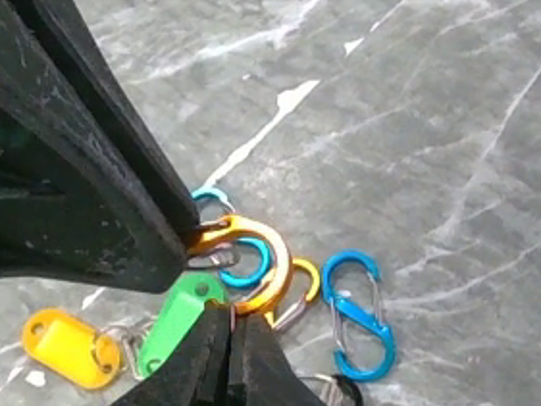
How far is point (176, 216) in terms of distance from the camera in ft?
0.506

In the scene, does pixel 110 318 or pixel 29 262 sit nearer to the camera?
pixel 29 262

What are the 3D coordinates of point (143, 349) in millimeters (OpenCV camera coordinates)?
(-50, 58, 296)

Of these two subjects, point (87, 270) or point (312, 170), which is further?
point (312, 170)

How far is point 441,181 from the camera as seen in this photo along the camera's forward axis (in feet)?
1.012

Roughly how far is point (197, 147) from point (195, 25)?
71 mm

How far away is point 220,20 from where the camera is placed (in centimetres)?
37.5

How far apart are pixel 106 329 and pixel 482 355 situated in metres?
0.149

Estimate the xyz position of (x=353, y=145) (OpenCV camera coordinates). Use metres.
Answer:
(0.035, -0.024, 0.326)

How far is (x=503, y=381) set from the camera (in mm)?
267

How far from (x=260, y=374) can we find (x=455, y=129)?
0.234 meters

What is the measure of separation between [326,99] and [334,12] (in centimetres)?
4.9

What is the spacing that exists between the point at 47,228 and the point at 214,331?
37mm

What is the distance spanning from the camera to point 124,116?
13.5cm

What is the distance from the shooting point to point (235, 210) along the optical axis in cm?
32.3

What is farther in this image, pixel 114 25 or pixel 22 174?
pixel 114 25

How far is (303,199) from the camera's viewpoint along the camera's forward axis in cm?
31.9

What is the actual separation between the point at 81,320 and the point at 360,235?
121mm

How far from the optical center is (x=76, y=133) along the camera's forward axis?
0.117 meters

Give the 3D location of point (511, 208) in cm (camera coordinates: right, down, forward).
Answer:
(9.4, 0.2, 29.7)

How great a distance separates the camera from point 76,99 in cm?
12.0

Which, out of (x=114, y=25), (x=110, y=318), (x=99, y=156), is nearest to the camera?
(x=99, y=156)

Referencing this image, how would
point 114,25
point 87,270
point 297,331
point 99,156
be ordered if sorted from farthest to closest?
point 114,25
point 297,331
point 87,270
point 99,156
